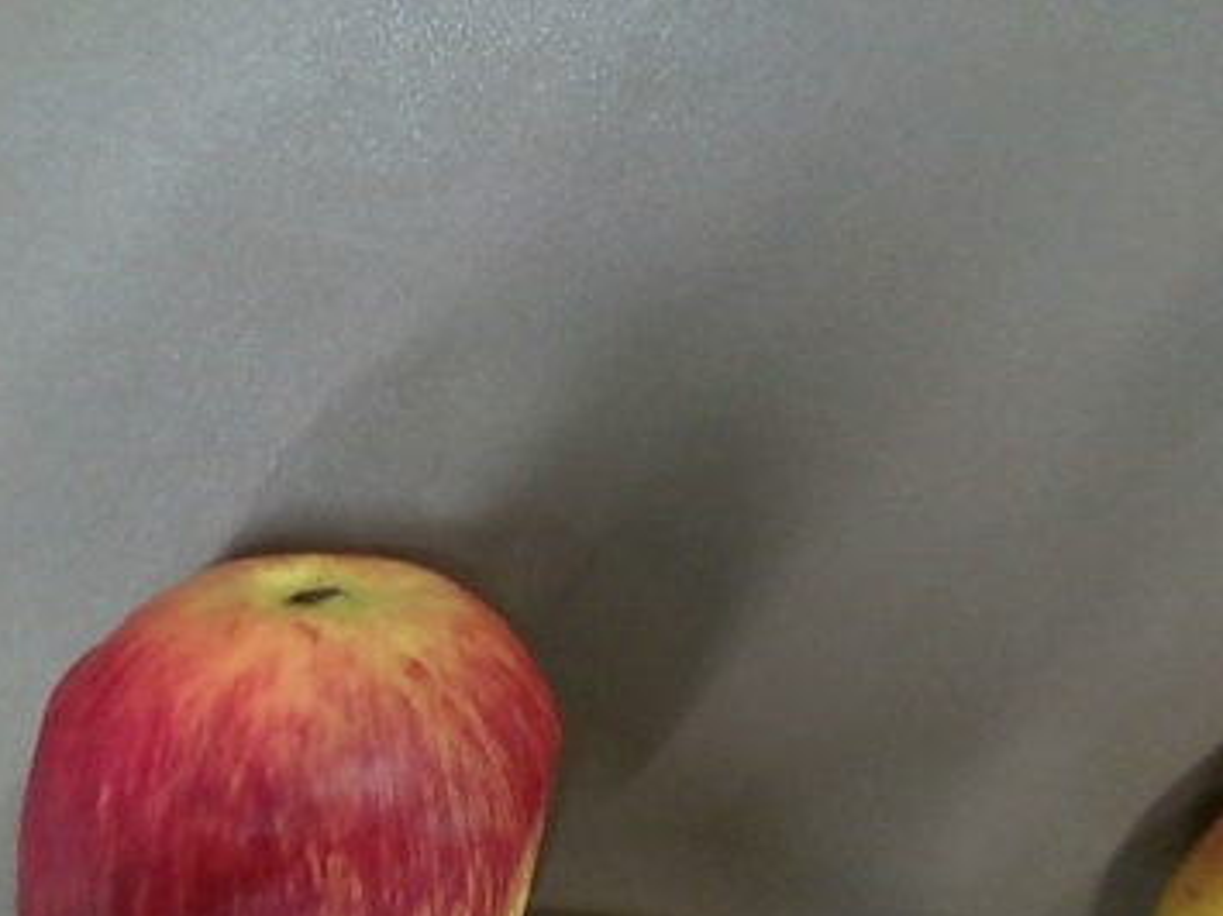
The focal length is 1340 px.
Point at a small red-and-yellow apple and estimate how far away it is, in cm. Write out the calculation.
Location: (291, 776)
Endpoints: (30, 790), (530, 890)
Size in pixels = √((530 − 30)² + (890 − 790)²) = 510 px
True size ≈ 6.4 cm
Depth = focal length × true size ÷ size in pixels = 1340 × 6.4 ÷ 510 = 16.8 cm
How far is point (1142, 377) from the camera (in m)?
0.209
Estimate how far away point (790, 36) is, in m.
0.197
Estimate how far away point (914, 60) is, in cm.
19.9
